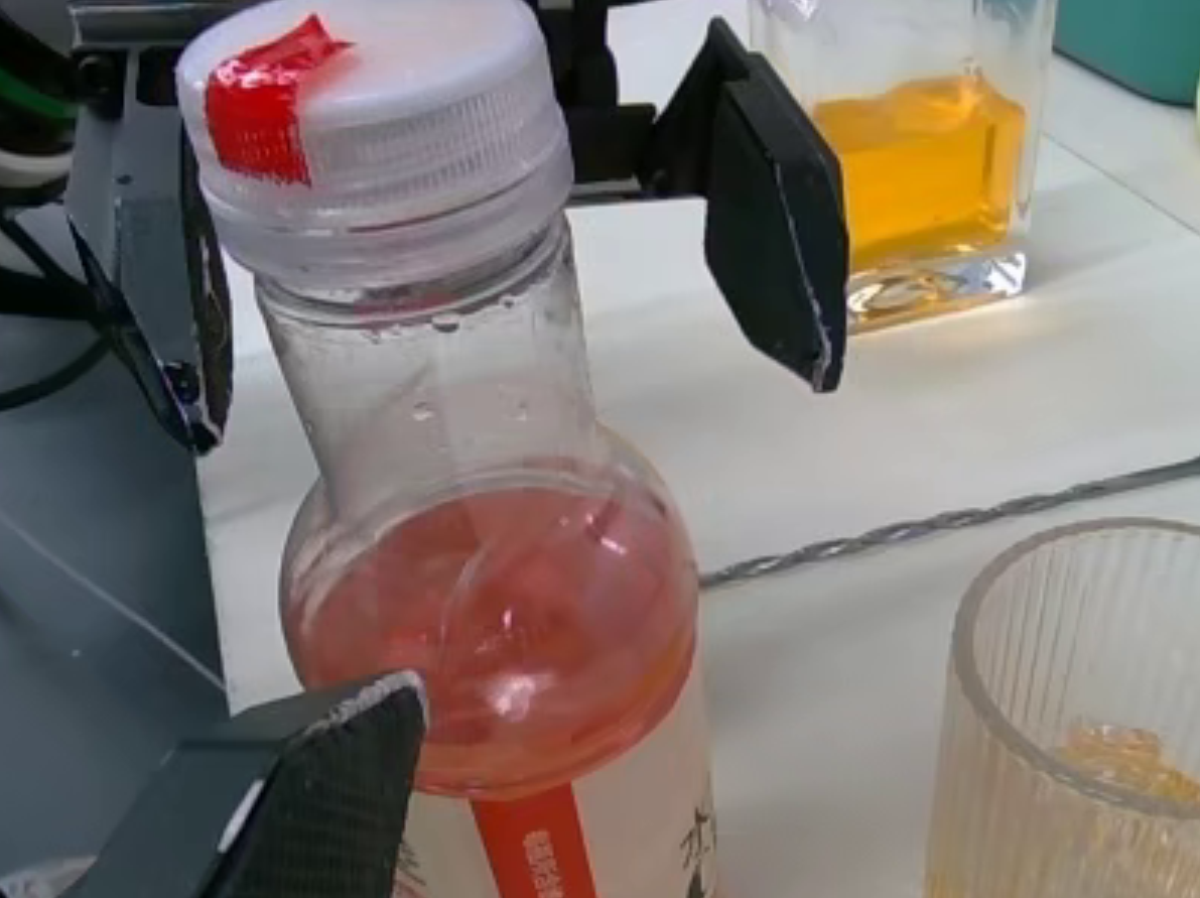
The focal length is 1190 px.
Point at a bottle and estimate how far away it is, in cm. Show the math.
Pixel: (485, 542)
Opposite edges: (281, 602), (664, 490)
Size in the image = √((664 − 281)² + (602 − 490)²) = 399 px
Actual size ≈ 5.5 cm
Distance from the camera = focal length × actual size ÷ size in the image = 1190 × 5.5 ÷ 399 = 16.4 cm
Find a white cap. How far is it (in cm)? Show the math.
Pixel: (397, 158)
Opposite edges: (200, 176), (552, 88)
Size in the image = √((552 − 200)² + (176 − 88)²) = 363 px
Actual size ≈ 3.6 cm
Distance from the camera = focal length × actual size ÷ size in the image = 1190 × 3.6 ÷ 363 = 11.8 cm
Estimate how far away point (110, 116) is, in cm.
16.1
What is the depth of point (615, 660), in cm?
16.0
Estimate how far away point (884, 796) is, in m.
0.29
